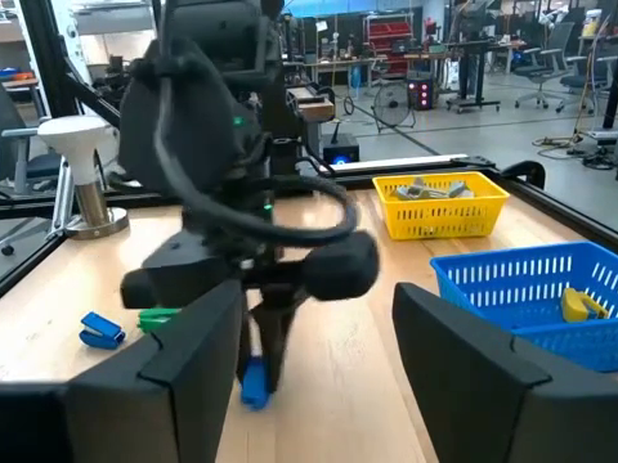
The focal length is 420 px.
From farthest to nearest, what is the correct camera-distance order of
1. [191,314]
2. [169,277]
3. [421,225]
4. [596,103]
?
1. [596,103]
2. [421,225]
3. [169,277]
4. [191,314]

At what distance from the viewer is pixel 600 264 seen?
0.396 metres

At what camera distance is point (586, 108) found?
13.236ft

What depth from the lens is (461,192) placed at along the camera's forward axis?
58.6cm

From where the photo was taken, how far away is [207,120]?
204 millimetres

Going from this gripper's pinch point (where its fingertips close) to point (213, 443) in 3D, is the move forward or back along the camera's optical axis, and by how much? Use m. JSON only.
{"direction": "back", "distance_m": 0.029}

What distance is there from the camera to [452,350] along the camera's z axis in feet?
0.254

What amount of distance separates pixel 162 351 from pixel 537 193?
0.726 m

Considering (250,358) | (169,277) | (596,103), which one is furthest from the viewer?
(596,103)

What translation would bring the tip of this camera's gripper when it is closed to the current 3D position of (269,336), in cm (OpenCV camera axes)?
(-3.3, 5.8, 19.3)

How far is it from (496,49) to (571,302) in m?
4.426

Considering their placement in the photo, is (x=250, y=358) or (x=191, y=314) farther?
(x=250, y=358)

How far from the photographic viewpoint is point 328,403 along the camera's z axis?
32.2 cm

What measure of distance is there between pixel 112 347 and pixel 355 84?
3853mm

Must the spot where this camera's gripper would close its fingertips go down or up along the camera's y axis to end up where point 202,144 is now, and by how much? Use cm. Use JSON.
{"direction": "up", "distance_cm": 6.2}

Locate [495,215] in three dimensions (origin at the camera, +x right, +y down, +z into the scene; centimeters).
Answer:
(23.8, -2.1, 55.0)

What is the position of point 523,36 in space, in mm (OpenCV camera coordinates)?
(2014, -1840, 4035)

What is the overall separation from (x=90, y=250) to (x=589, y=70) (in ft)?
14.637

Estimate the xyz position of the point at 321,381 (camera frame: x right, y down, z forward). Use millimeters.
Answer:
(9, 123, 342)

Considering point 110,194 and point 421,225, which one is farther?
point 110,194

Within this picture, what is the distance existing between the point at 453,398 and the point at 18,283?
59.3 centimetres

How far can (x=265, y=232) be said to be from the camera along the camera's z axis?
18.9cm

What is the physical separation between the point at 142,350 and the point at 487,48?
465.8 cm

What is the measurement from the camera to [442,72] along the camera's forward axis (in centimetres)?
411.4

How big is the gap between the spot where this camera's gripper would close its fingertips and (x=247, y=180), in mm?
178

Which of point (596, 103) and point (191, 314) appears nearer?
point (191, 314)

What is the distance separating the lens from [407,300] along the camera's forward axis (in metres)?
0.097
